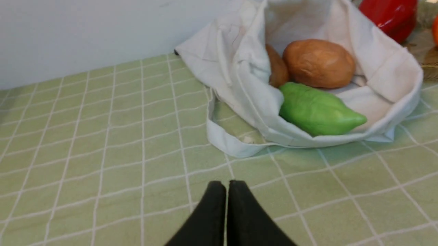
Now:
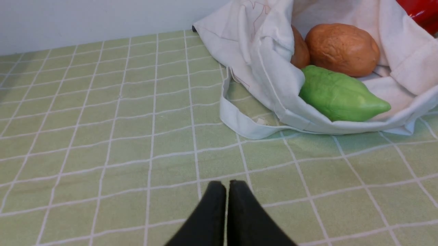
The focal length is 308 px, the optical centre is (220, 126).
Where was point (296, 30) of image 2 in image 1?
[272, 49]
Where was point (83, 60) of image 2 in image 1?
[70, 91]
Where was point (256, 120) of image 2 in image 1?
[242, 139]
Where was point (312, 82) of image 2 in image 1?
[292, 99]
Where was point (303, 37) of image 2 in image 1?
[280, 54]
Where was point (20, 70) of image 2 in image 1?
[8, 106]
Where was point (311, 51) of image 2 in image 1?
[289, 68]
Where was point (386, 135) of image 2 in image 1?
[368, 143]
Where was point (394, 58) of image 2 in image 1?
[368, 68]
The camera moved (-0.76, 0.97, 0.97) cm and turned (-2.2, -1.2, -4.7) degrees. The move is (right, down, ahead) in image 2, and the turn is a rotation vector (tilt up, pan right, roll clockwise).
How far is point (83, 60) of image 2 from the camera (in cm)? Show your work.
Same point in image 1: (70, 91)
Lens distortion: small
Corrected for the turn = (70, 91) rotated by (2.2, 1.2, 4.7) degrees = (81, 67)
Shift in y = 67 - 60 = 7 px, too small to triangulate
Depth ~ 49.6 cm
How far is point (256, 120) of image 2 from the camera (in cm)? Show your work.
Same point in image 1: (242, 139)
Lens distortion: small
Corrected for the turn = (242, 139) rotated by (2.2, 1.2, 4.7) degrees = (248, 129)
Shift in y = 129 - 120 = 9 px, too small to triangulate
Depth ~ 35.0 cm
